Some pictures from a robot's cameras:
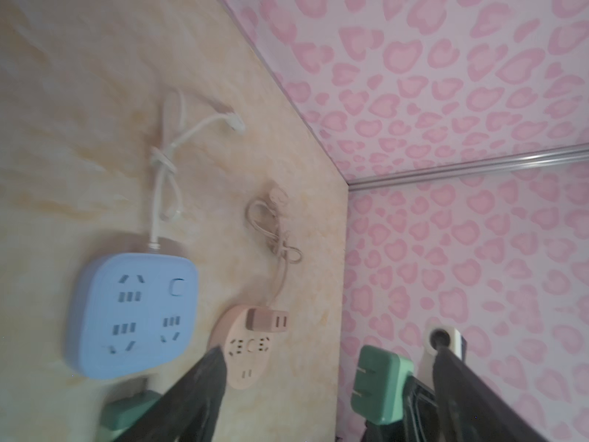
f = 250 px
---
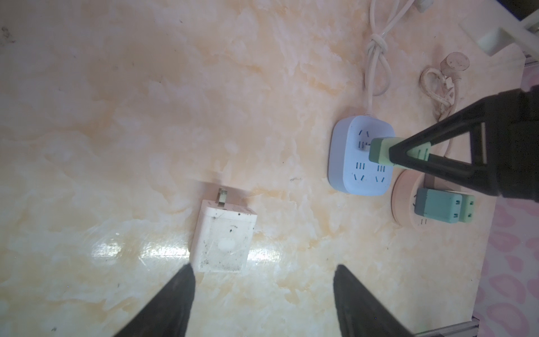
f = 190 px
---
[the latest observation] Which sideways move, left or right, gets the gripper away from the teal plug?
Left.
